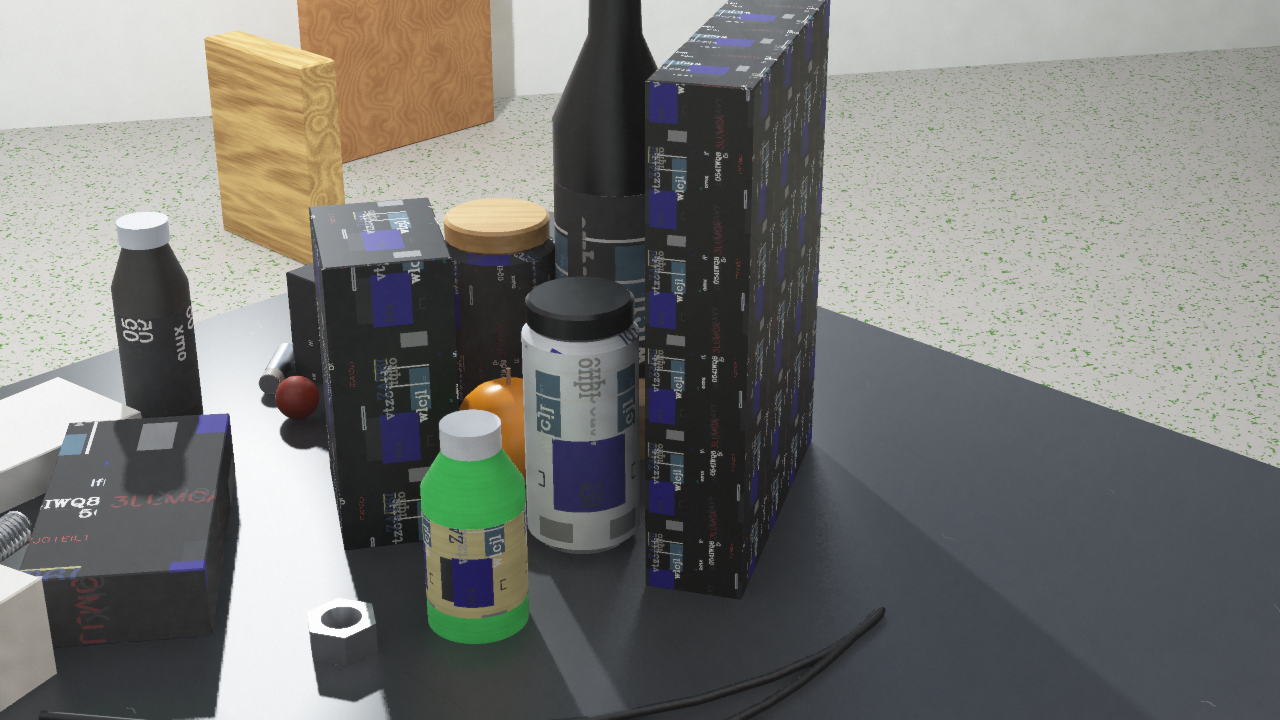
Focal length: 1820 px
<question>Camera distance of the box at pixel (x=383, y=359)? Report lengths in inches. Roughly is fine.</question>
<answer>37 inches</answer>
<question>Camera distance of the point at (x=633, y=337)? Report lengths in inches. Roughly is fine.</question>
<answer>37 inches</answer>
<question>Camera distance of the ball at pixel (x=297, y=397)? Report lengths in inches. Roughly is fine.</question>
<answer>44 inches</answer>
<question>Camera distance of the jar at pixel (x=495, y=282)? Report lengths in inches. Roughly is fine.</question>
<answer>43 inches</answer>
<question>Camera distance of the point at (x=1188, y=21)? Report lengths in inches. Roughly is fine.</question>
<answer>192 inches</answer>
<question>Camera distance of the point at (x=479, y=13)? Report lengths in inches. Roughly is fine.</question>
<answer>166 inches</answer>
